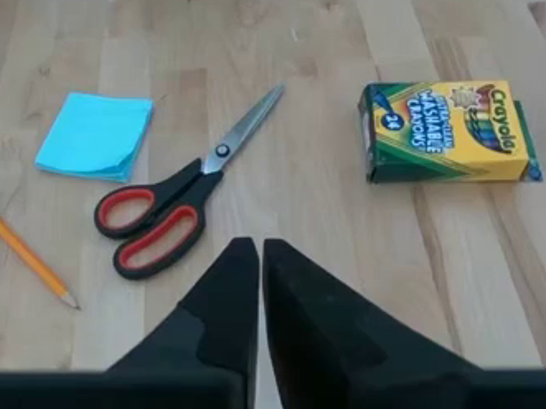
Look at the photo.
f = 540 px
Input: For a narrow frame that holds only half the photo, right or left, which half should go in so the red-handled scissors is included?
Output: Left
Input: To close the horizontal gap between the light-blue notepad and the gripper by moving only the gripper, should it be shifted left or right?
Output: Left
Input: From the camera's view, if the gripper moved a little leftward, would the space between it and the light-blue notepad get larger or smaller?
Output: Smaller
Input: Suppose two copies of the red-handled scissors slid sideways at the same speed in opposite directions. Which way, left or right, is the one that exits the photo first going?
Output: Left
